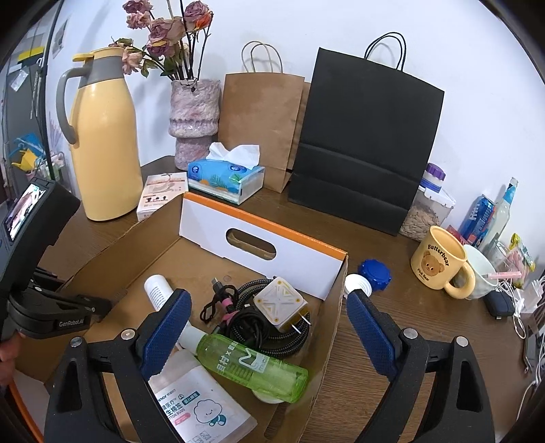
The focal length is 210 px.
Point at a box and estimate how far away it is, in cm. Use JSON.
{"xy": [266, 232], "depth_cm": 23.7}
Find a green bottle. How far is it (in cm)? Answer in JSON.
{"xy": [252, 368], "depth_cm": 12.8}
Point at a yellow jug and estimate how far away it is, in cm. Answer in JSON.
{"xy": [102, 136], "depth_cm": 22.2}
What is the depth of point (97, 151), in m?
0.23
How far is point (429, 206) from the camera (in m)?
0.34
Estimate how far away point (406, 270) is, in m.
0.31
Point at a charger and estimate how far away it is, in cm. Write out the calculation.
Position in the image: (279, 303)
Edges: (269, 322), (299, 293)
Size in the image = √((299 − 269)² + (322 − 293)²) = 42 px
Actual size ≈ 3.9 cm
Distance = focal length × actual size / size in the image = 210 × 3.9 / 42 = 19.5 cm
